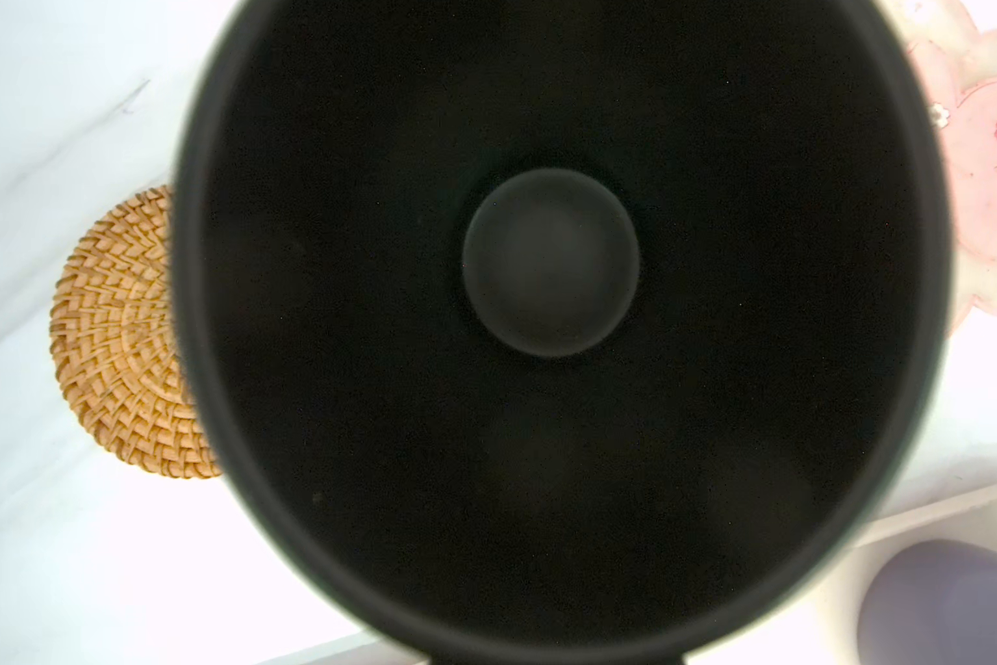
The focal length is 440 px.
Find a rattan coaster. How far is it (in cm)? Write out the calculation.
Pixel: (114, 337)
Endpoints: (99, 220), (146, 471)
Size in pixels = √((146 − 99)² + (471 − 220)²) = 255 px
Physical size ≈ 9.2 cm
Depth = focal length × physical size / size in pixels = 440 × 9.2 / 255 = 15.9 cm
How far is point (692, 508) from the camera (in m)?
0.07
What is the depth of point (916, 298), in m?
0.05
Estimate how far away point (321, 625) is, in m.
0.17
